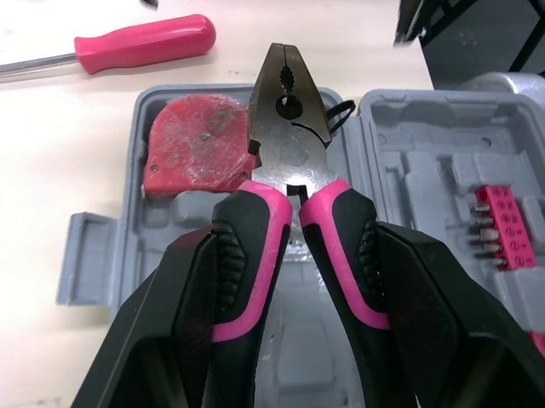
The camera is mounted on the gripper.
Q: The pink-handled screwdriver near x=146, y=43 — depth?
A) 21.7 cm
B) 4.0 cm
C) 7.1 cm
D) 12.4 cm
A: A) 21.7 cm
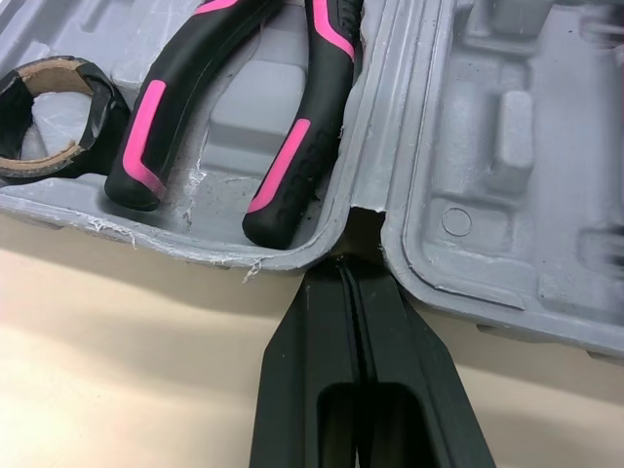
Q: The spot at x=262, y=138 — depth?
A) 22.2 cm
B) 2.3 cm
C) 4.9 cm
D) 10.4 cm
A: D) 10.4 cm
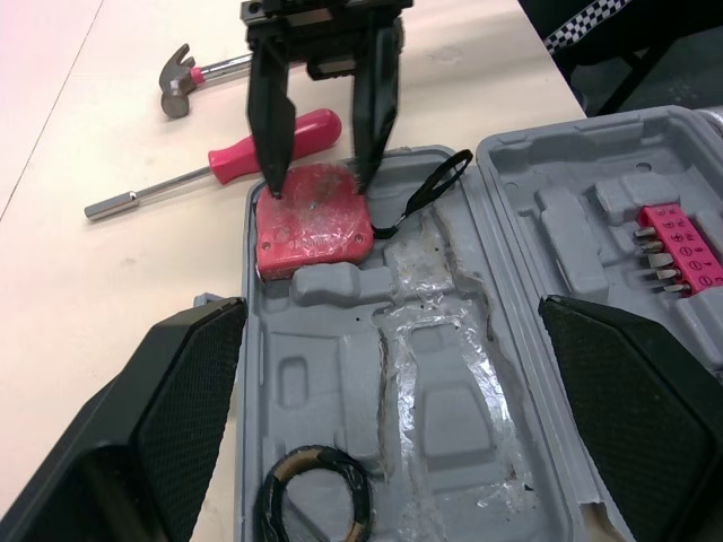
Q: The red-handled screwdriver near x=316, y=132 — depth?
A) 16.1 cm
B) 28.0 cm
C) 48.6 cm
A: B) 28.0 cm
